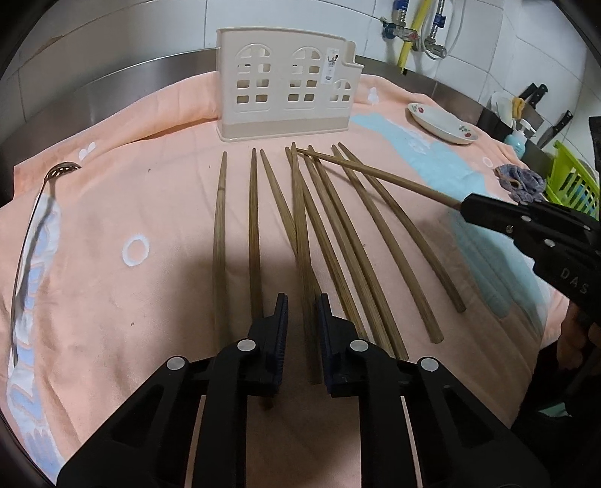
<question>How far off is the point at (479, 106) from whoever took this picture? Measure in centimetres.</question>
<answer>Roughly 41.5 cm from the viewpoint.</answer>
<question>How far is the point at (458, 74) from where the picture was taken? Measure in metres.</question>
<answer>Somewhere near 0.423 m.</answer>
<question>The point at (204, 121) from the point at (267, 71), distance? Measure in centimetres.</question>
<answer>About 13.1 cm, straight-line.</answer>
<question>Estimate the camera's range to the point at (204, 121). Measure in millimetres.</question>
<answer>280 mm from the camera.</answer>
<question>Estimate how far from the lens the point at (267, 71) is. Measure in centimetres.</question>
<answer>Close to 20.2 cm.</answer>
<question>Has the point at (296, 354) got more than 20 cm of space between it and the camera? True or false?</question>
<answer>False.</answer>
